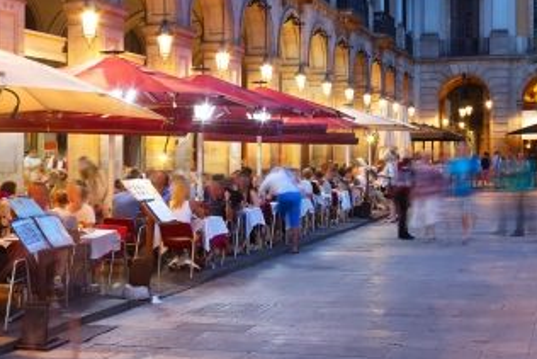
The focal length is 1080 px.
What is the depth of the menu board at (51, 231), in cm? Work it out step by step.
Opposite edges: (43, 215), (64, 247)
Physical size ≈ 35.9 cm
Size in the image = sqrt((64 - 43)^2 + (247 - 215)^2) = 38 px
Distance from the camera = focal length * physical size / size in the image = 1080 * 35.9 / 38 = 1020.3 cm
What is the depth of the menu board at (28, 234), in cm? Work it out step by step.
Opposite edges: (16, 219), (38, 253)
Physical size ≈ 35.1 cm
Size in the image = sqrt((38 - 16)^2 + (253 - 219)^2) = 40 px
Distance from the camera = focal length * physical size / size in the image = 1080 * 35.1 / 40 = 947.7 cm
